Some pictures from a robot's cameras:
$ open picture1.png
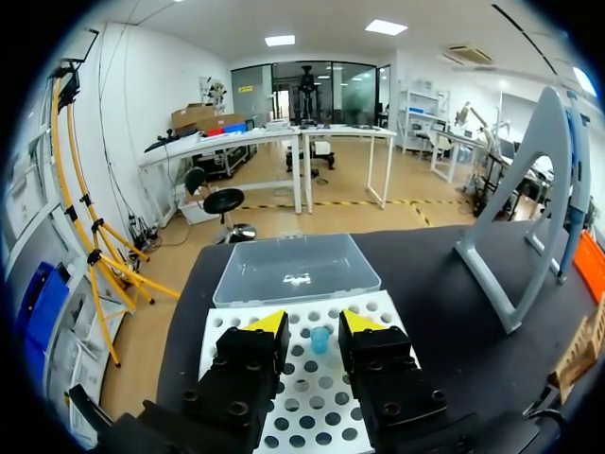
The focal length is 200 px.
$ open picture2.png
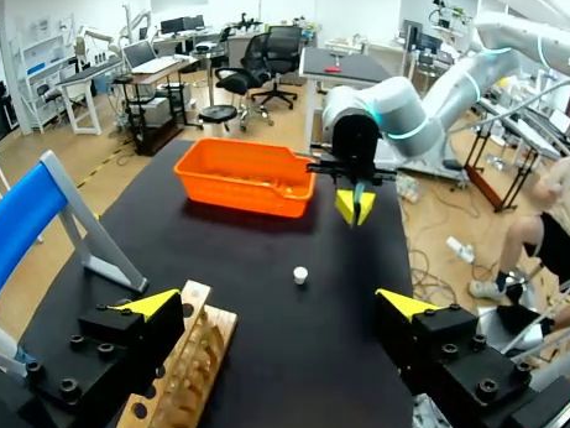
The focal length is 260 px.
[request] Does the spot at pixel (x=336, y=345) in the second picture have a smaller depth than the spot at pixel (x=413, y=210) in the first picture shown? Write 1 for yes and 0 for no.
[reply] 1
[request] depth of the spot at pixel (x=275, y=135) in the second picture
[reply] 238 centimetres
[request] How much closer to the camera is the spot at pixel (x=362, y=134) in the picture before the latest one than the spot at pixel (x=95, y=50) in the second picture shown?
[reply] 149 centimetres
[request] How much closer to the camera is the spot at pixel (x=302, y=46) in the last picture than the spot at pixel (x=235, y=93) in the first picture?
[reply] 131 centimetres
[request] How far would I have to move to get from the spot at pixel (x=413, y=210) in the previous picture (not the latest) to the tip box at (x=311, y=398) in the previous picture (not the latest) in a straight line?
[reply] 208 centimetres
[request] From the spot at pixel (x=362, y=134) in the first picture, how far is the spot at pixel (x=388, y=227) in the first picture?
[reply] 79 centimetres
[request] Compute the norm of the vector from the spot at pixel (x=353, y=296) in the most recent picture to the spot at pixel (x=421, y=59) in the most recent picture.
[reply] 452 centimetres
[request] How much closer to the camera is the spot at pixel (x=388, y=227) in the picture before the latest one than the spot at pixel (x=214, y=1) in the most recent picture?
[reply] 225 centimetres
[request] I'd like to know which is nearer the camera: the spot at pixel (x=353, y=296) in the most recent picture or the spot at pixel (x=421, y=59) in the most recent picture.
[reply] the spot at pixel (x=353, y=296) in the most recent picture
